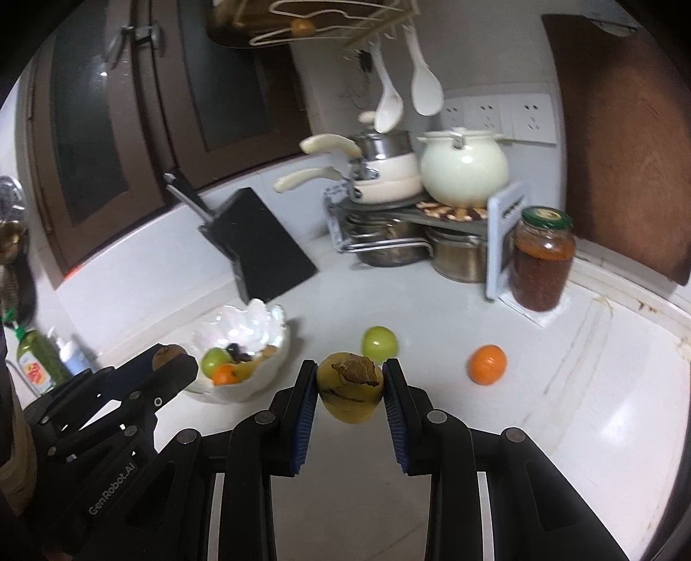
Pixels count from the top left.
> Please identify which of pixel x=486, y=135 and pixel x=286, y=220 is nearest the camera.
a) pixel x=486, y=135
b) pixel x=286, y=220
a) pixel x=486, y=135
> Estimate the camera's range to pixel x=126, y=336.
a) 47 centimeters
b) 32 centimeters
a) 47 centimeters
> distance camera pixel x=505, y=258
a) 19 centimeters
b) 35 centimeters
b) 35 centimeters
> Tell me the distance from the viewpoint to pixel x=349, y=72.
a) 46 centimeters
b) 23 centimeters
a) 46 centimeters
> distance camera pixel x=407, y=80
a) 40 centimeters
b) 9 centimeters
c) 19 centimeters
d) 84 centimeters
a) 40 centimeters
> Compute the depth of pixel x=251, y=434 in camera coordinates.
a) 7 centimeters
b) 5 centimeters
a) 7 centimeters
